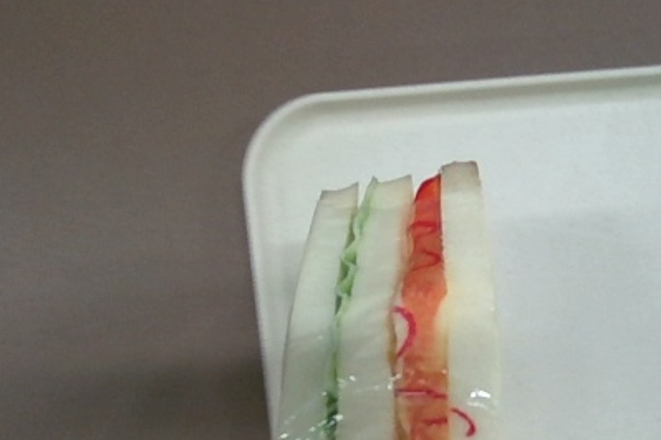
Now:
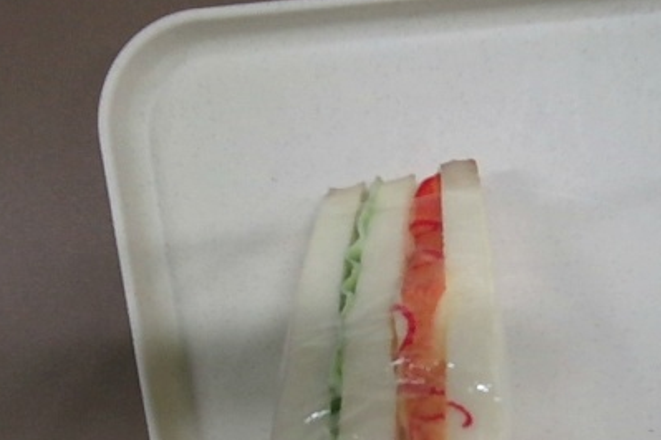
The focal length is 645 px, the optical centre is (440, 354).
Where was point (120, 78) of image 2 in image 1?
[260, 142]
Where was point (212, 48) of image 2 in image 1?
[329, 121]
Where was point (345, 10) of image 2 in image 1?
[430, 95]
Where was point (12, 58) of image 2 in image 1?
[179, 126]
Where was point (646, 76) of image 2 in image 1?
[657, 146]
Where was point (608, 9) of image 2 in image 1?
[629, 95]
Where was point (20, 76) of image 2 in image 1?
[184, 140]
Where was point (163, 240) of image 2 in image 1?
[285, 264]
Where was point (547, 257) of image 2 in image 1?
[579, 282]
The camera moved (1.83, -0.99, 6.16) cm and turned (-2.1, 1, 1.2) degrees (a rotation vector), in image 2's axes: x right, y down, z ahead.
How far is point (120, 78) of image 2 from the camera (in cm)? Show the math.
Same point in image 1: (260, 142)
Lens distortion: small
Without the rotation = (260, 142) rotated by (2.1, -1, -1.2) degrees = (241, 118)
Shift in x = 241 − 120 = 121 px
Pixels from centre = 241 − 440 = -199 px
Depth = (focal length × move right − pixels from centre × move ahead) ÷ shift = (645 × 1.83 − (-199) × 6.16) ÷ 121 = (1180.35 − (-1225.84)) ÷ 121 = 2406.19 ÷ 121 = 19.9 cm
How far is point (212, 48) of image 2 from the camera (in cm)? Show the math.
Same point in image 1: (329, 121)
Lens distortion: small
Without the rotation = (329, 121) rotated by (2.1, -1, -1.2) degrees = (311, 96)
Shift in x = 311 − 212 = 99 px
Pixels from centre = 311 − 440 = -129 px
Depth = (focal length × move right − pixels from centre × move ahead) ÷ shift = (645 × 1.83 − (-129) × 6.16) ÷ 99 = (1180.35 − (-794.64)) ÷ 99 = 1974.99 ÷ 99 = 19.9 cm
